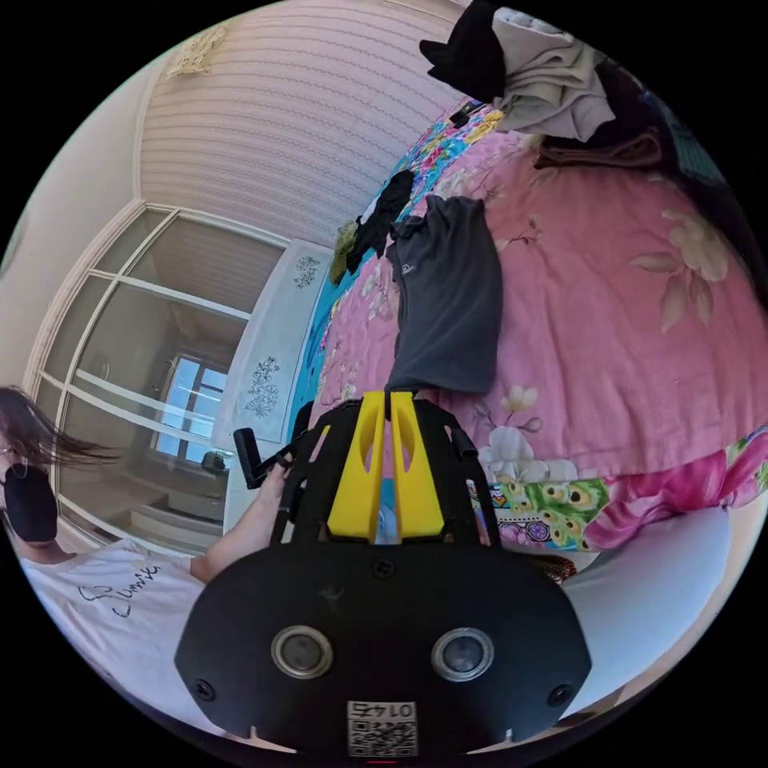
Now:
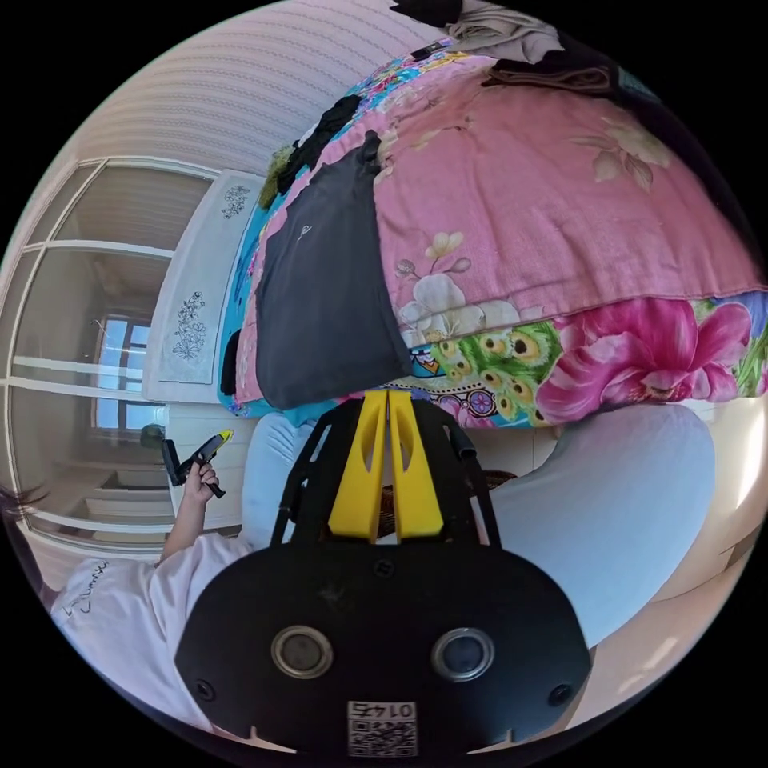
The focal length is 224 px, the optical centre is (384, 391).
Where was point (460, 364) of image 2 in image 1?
[523, 503]
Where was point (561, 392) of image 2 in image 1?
[604, 531]
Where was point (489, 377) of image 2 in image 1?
[547, 514]
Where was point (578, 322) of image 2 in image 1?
[625, 481]
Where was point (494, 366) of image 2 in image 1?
[551, 508]
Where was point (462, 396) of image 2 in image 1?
[522, 524]
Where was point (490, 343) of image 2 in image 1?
[550, 491]
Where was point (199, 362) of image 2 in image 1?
[269, 421]
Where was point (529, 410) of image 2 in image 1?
[577, 540]
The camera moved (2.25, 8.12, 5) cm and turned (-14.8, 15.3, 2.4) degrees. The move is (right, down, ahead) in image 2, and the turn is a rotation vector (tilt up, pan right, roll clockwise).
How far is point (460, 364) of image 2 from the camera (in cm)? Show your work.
In image 1: (523, 503)
Lens distortion: too large to triangulate
Depth by eye ≈ 20.3 cm
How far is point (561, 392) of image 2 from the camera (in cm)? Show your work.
In image 1: (604, 531)
Lens distortion: too large to triangulate
Depth by eye ≈ 15.2 cm
